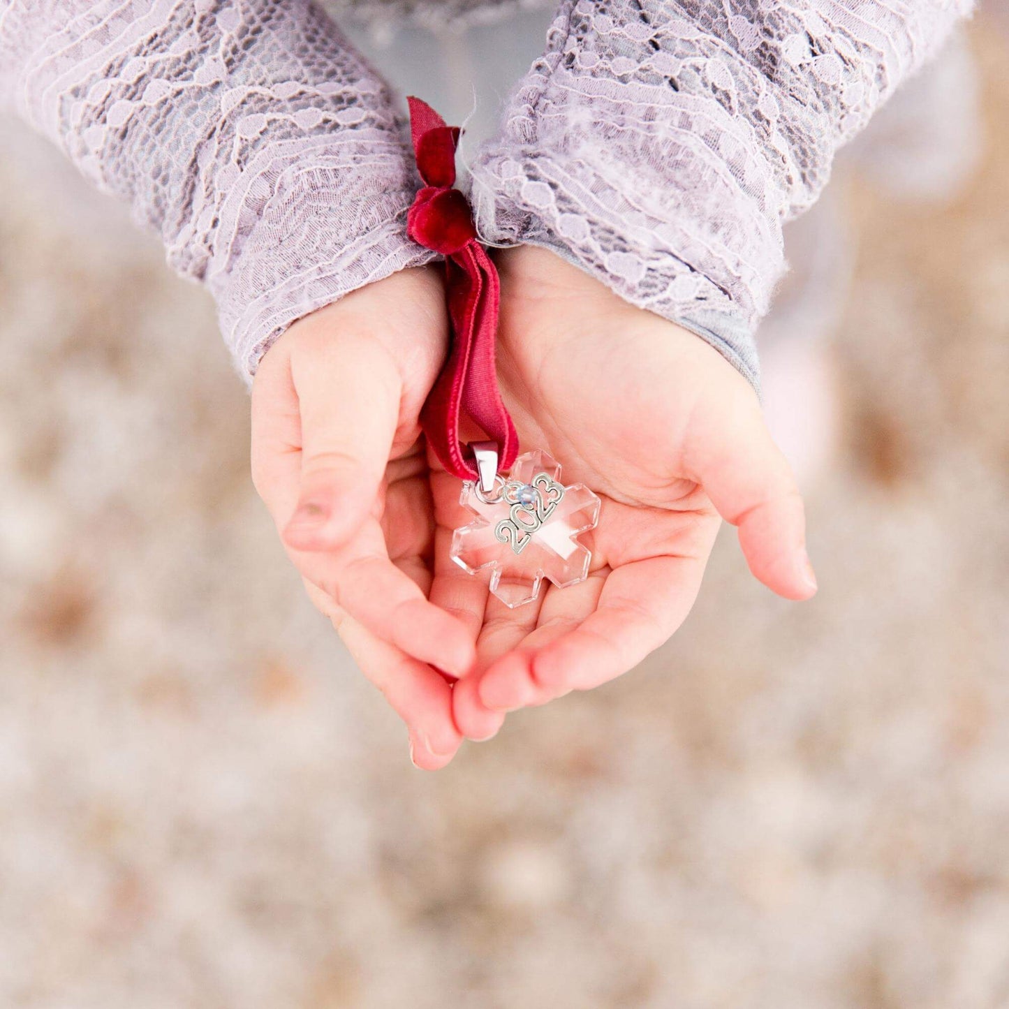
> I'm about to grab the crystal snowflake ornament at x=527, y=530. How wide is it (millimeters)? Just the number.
32
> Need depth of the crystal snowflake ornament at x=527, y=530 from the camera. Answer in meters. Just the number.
0.291
